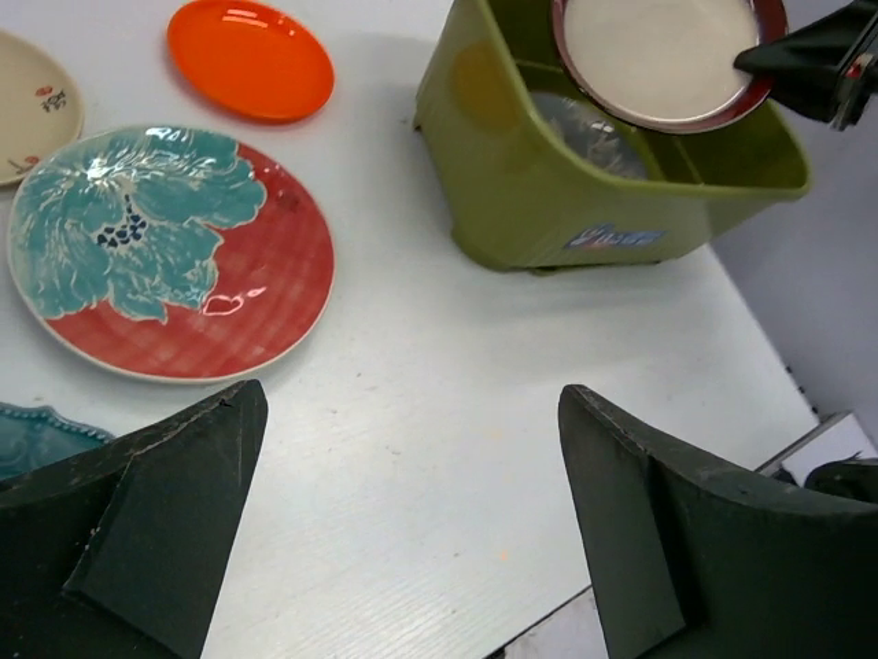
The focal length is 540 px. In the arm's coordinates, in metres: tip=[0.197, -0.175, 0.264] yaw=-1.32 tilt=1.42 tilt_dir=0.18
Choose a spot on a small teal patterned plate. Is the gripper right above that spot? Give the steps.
Small teal patterned plate: at (37, 438)
Spot straight below the gripper: (254, 533)
Gap right in the picture ~ -0.131 m
Gap up in the picture ~ 0.039 m
Picture right, in the arm's axes = (cos(yaw), sin(yaw)) = (cos(-1.32), sin(-1.32)) = (0.248, -0.969)
Picture up, in the arm's axes = (-sin(yaw), cos(yaw)) = (0.969, 0.248)
Move = gap right * picture right + gap up * picture up = -0.131 * (0.248, -0.969) + 0.039 * (0.969, 0.248) = (0.005, 0.137) m
Goal = tip + move = (0.197, -0.175) + (0.005, 0.137) = (0.202, -0.038) m
Distance to move = sqrt(0.005**2 + 0.137**2) = 0.137 m
Lined up (within 0.02 m)? 0.137 >= 0.02, so no
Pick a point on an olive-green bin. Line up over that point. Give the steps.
Olive-green bin: at (531, 205)
Spot straight below the gripper: (254, 533)
Gap right in the picture ~ 0.160 m
Gap up in the picture ~ 0.250 m
Picture right, in the arm's axes = (cos(yaw), sin(yaw)) = (cos(-1.32), sin(-1.32)) = (0.248, -0.969)
Picture up, in the arm's axes = (-sin(yaw), cos(yaw)) = (0.969, 0.248)
Move = gap right * picture right + gap up * picture up = 0.160 * (0.248, -0.969) + 0.250 * (0.969, 0.248) = (0.282, -0.093) m
Goal = tip + move = (0.197, -0.175) + (0.282, -0.093) = (0.479, -0.268) m
Distance to move = sqrt(0.282**2 + (-0.093)**2) = 0.297 m
Lined up before the move (within 0.02 m)? 0.297 >= 0.02, so no
